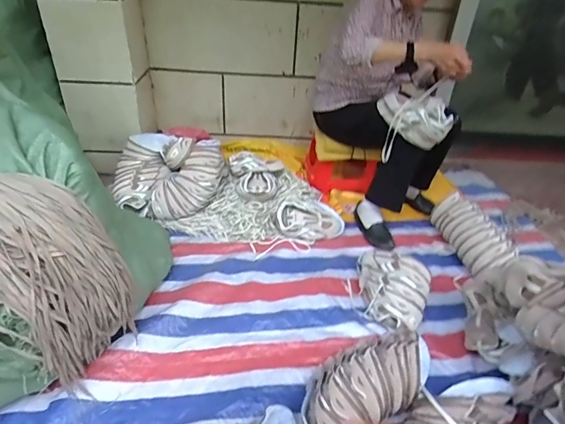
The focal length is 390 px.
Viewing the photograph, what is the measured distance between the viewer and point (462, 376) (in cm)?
101.6

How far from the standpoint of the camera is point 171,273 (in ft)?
4.234

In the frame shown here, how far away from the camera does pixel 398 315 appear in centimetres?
105.7

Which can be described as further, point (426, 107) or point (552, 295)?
point (426, 107)

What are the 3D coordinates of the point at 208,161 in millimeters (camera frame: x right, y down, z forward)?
(-290, -197, 1507)

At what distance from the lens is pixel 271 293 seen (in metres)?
1.269

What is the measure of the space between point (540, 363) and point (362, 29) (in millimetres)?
999

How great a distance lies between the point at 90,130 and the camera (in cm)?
156.5

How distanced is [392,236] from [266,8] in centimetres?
101.2

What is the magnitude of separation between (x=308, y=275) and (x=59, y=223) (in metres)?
0.819

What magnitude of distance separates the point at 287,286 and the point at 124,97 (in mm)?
966

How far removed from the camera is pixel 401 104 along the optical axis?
4.142 ft

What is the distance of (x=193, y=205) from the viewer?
1.456 metres

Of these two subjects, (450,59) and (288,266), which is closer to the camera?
(450,59)

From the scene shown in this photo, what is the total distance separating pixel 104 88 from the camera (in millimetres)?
1487

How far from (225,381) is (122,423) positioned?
0.831 ft

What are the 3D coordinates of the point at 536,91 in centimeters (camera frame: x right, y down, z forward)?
(148.8, -71.0, 226.2)

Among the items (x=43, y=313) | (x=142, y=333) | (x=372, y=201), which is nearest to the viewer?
(x=43, y=313)

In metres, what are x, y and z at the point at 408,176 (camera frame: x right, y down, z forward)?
(0.452, -0.128, 1.380)

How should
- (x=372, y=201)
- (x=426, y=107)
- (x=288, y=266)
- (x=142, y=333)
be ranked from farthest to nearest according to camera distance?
1. (x=372, y=201)
2. (x=288, y=266)
3. (x=426, y=107)
4. (x=142, y=333)

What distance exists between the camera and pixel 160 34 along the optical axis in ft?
5.109

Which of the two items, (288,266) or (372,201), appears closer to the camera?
(288,266)

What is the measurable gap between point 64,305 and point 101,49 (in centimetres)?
102.1
